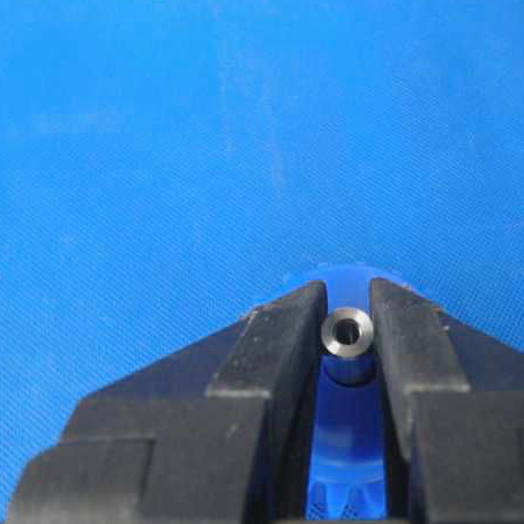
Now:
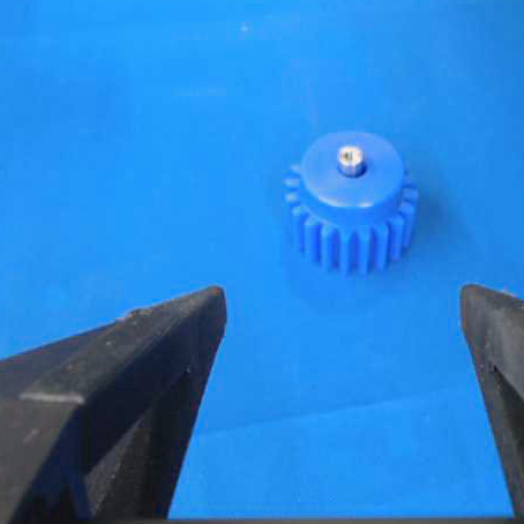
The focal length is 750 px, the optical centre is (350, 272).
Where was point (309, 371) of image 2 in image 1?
out of view
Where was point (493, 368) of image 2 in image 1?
on the gripper
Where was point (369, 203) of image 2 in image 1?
hidden
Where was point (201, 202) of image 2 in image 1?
[64, 366]
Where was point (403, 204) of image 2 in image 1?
hidden
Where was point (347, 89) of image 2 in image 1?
[338, 116]
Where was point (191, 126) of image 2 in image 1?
[53, 194]
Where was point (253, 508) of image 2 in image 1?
out of view
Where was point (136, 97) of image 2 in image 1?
out of view
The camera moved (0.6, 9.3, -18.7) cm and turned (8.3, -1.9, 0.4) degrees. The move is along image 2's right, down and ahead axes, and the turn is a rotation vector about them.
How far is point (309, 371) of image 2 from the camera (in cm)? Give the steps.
Same point in image 1: out of view, so can't triangulate
Depth ≈ 33.6 cm
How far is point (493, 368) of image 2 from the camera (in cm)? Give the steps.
Same point in image 1: it moves with the camera, so can't triangulate
Depth ≈ 13.4 cm
